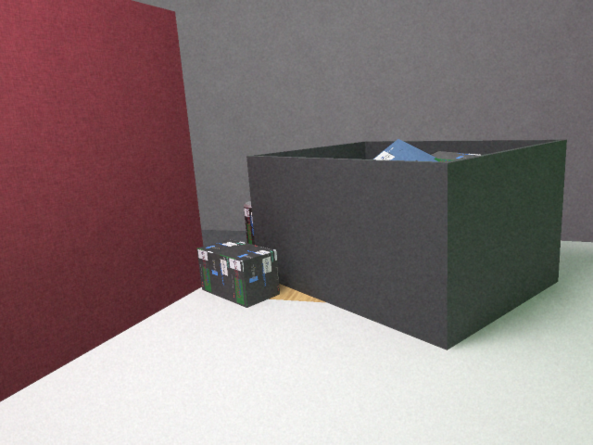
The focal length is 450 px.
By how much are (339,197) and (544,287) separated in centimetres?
34.4

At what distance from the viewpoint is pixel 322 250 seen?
680 mm

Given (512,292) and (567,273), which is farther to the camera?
(567,273)

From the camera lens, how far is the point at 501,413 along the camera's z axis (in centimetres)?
42.0

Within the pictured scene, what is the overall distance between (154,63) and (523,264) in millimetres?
966

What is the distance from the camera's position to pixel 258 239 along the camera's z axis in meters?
0.82

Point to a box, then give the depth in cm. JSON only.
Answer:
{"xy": [239, 272], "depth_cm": 69.1}

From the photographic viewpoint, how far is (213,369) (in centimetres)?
53.0

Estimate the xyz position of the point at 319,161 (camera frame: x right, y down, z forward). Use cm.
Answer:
(3.2, -8.6, 64.8)

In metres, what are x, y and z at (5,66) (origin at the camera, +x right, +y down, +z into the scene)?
(-0.526, -0.282, 0.820)

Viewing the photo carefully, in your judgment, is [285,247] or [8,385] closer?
[285,247]

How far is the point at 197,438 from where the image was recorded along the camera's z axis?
1.360 ft

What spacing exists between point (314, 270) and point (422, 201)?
238 millimetres

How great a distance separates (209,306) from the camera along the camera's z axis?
0.71 metres

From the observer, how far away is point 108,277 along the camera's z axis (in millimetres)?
1045

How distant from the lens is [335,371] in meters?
0.51

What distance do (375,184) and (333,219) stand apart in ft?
0.33

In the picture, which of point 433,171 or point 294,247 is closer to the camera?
point 433,171
